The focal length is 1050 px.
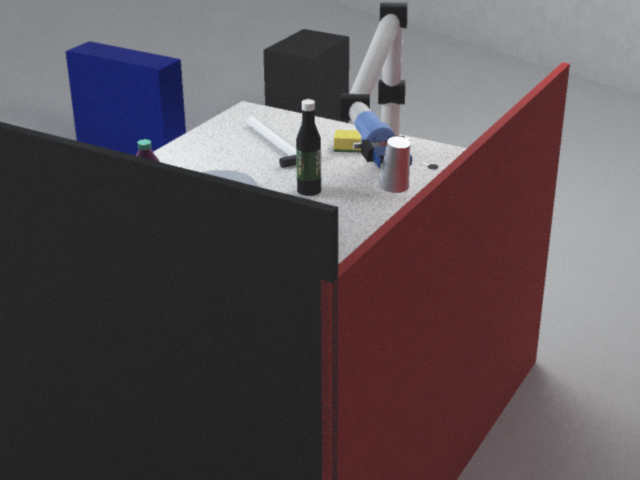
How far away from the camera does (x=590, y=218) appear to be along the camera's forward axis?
3746 millimetres

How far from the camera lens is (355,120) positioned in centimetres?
234.4

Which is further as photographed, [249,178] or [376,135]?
[249,178]

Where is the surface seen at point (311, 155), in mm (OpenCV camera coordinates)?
(-20, -201, 2485)

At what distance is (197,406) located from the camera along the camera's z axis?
1.94 metres

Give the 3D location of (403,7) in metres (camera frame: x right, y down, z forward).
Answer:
(0.203, -0.565, 2.543)

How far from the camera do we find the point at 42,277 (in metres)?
2.01

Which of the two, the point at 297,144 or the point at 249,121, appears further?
the point at 249,121

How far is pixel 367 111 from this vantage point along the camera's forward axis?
234.0 cm

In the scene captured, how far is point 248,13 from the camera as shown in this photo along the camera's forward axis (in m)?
5.99

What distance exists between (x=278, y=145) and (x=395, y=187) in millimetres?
646

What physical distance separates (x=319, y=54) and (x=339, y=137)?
4.260ft

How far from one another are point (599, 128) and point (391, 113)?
2.10 m

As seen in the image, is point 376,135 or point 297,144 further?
point 297,144

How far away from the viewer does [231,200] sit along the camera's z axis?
167.9 centimetres

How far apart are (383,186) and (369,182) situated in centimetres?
39.4

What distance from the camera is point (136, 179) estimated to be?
5.798 feet
